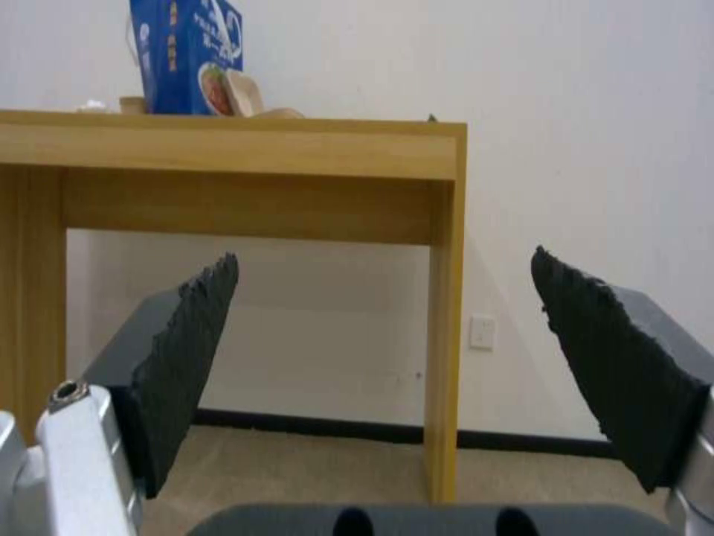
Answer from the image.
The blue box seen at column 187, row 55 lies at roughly 95 centimeters from the camera.
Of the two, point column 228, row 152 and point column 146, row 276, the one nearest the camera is point column 228, row 152.
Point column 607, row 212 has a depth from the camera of 127 centimeters.
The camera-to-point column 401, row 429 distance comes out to 135 centimeters.
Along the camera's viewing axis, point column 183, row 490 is 105 centimeters out.
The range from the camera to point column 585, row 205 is 128 centimeters.
